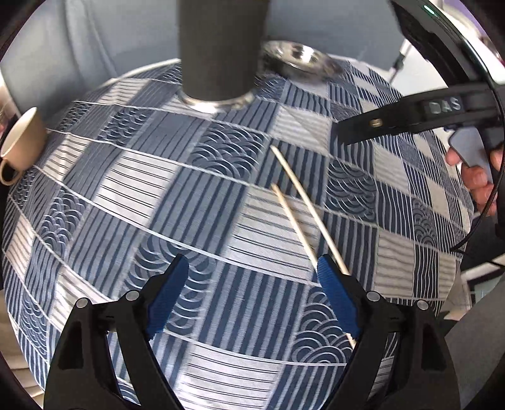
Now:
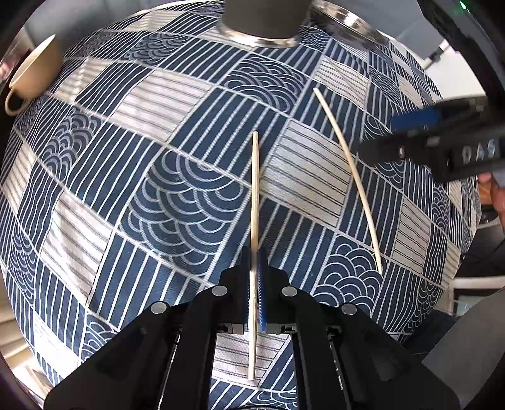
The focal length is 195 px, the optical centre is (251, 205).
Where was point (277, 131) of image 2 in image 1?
[241, 202]
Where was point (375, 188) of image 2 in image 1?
[345, 231]
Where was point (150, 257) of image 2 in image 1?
hidden
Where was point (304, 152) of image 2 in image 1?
[267, 217]
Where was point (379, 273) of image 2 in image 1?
hidden
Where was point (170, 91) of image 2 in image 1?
[143, 174]
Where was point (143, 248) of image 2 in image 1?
hidden
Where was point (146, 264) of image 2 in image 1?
hidden
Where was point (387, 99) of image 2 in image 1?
hidden
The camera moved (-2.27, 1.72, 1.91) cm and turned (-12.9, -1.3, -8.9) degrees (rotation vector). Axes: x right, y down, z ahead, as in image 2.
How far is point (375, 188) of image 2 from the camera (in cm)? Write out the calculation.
Same point in image 1: (345, 231)
Lens distortion: too large to triangulate
Depth by eye ≈ 15.3 cm
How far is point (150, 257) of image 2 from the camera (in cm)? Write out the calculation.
Same point in image 1: hidden, so can't triangulate
Depth by eye ≈ 11.3 cm
